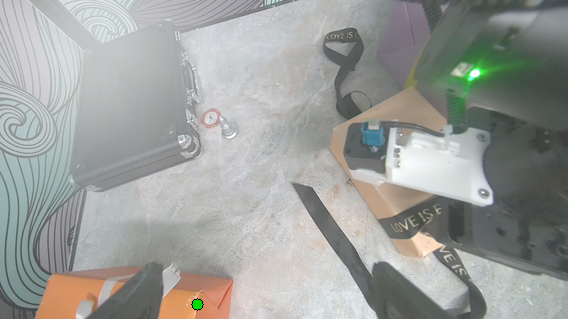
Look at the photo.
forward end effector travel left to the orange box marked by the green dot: 6 centimetres
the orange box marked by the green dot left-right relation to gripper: Left
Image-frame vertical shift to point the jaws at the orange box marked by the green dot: Down
